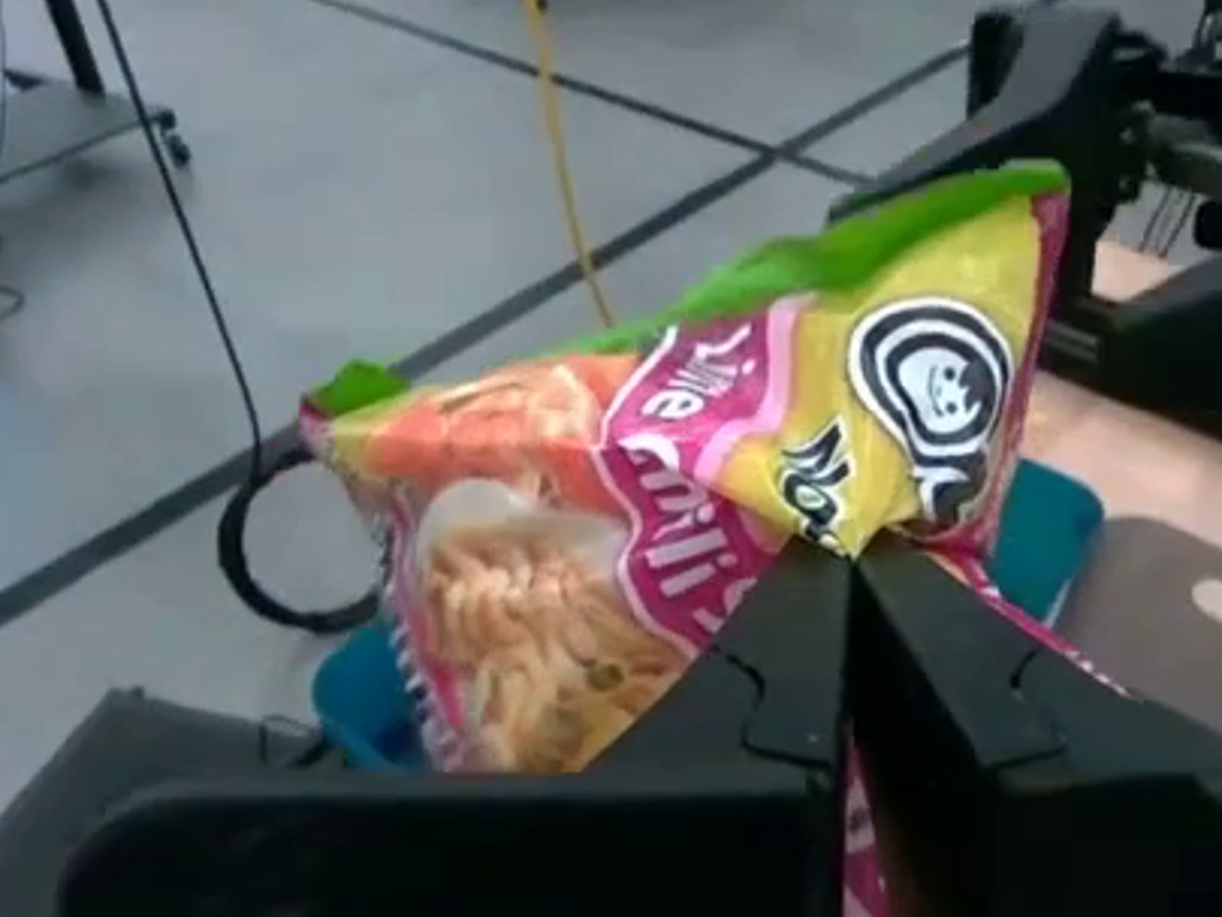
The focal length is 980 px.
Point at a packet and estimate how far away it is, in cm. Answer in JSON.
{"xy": [583, 490], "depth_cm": 11.4}
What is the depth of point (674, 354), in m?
0.118
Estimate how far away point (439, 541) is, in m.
0.124
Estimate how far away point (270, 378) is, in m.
1.877
